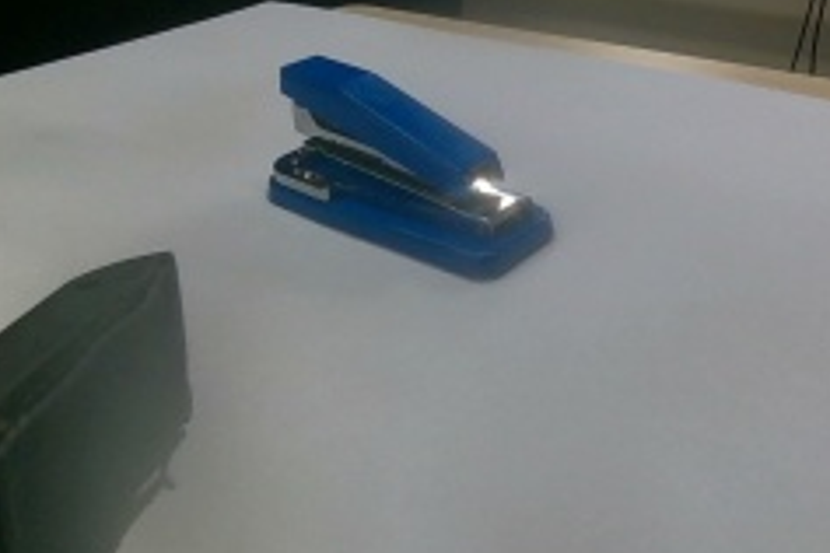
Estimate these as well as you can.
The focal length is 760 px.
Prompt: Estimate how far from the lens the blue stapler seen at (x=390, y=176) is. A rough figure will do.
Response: 0.32 metres

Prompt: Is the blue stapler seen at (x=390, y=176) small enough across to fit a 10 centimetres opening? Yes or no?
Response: Yes

